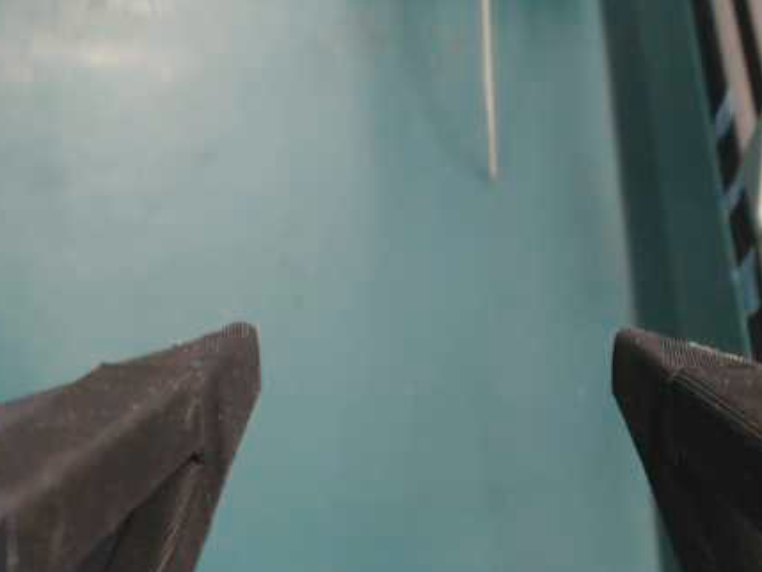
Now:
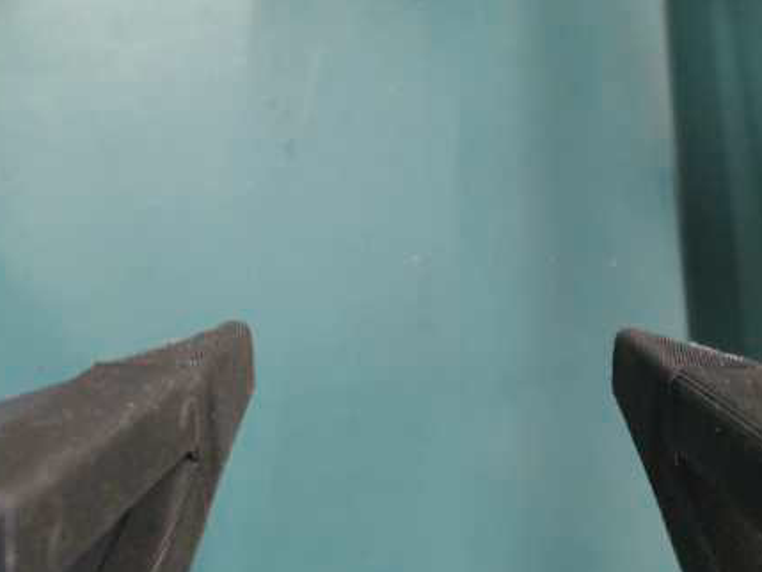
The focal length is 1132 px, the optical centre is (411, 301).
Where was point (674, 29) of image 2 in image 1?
[627, 196]
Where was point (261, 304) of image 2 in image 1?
[278, 437]
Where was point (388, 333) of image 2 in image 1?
[388, 459]
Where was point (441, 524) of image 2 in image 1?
out of view
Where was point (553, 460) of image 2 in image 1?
[535, 567]
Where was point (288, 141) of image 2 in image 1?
[299, 297]
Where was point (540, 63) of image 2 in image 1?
[514, 227]
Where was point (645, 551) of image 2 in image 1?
out of view
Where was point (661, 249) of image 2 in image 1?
hidden
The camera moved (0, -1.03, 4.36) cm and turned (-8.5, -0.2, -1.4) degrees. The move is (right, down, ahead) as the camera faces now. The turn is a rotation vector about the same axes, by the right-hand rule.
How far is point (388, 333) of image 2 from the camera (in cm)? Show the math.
Match in image 1: (388, 459)
Lens distortion: small
Corrected for the turn = (388, 459) rotated by (8.5, 0.2, 1.4) degrees = (390, 290)
Disparity in y = 290 - 333 = -43 px
Pixels from centre = 290 - 301 = -11 px
Depth = (focal length * move down - pixels from centre * move ahead) / disparity = (1132 * (-1.03) - (-11) * 4.36) / (-43) = (-1165.96 - (-47.96)) / (-43) = -1118 / (-43) = 26.0 cm
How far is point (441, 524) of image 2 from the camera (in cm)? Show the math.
Match in image 1: out of view, so can't triangulate
Depth by eye: about 25.0 cm
